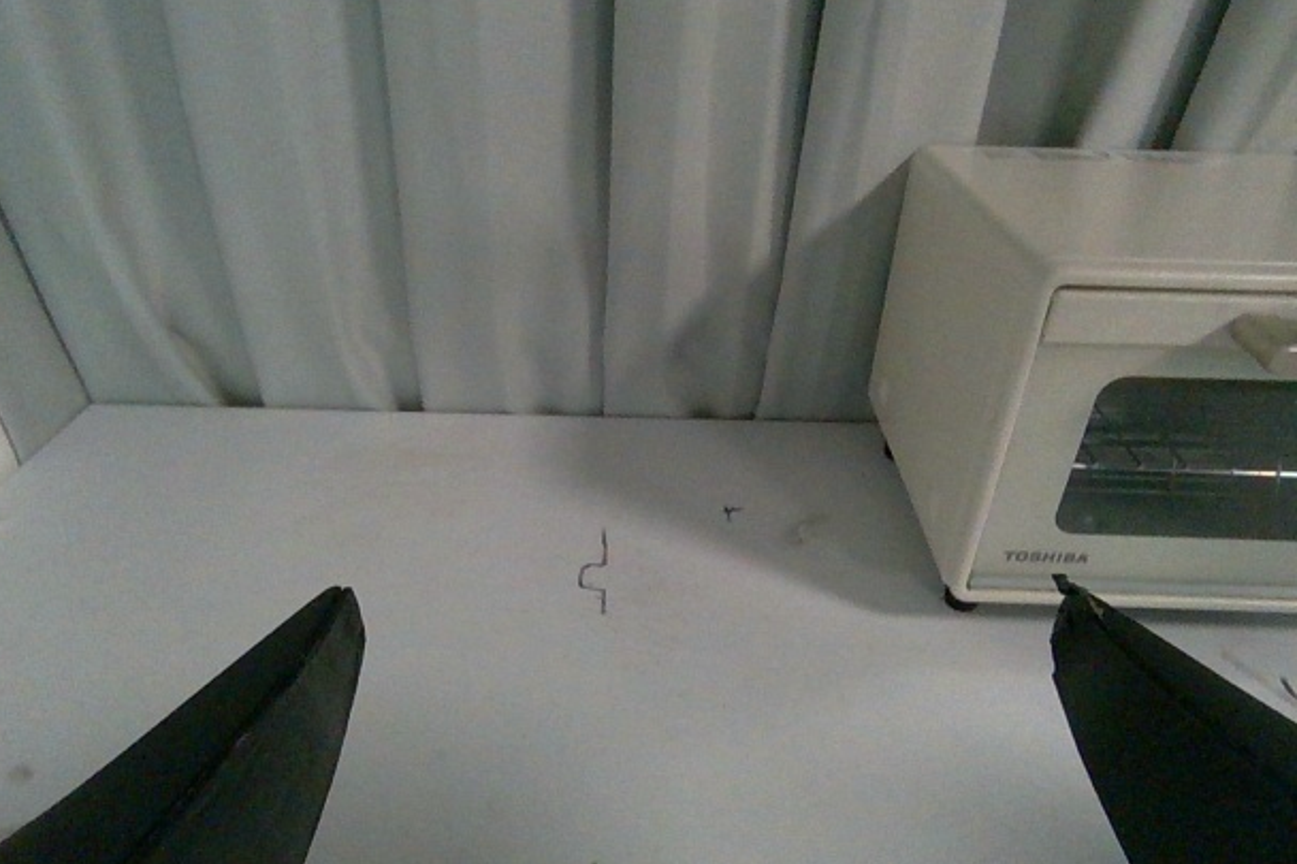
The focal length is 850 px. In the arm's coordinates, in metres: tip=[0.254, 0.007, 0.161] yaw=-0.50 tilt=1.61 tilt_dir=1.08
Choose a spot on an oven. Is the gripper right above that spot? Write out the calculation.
Oven: at (1095, 385)
Where the gripper would land: below the image
Gap right in the image: about 0.198 m
Gap up in the image: about 0.245 m
Image right, in the arm's axes = (cos(yaw), sin(yaw)) = (cos(-0.50), sin(-0.50)) = (0.878, -0.479)
Image up, in the arm's axes = (-sin(yaw), cos(yaw)) = (0.479, 0.878)
Move = gap right * image right + gap up * image up = 0.198 * (0.878, -0.479) + 0.245 * (0.479, 0.878) = (0.291, 0.120) m
Target = tip + move = (0.254, 0.007) + (0.291, 0.120) = (0.545, 0.127) m
Length of the move = sqrt(0.291^2 + 0.120^2) = 0.315 m
Lined up (within 0.02 m)? 0.315 >= 0.02, so no
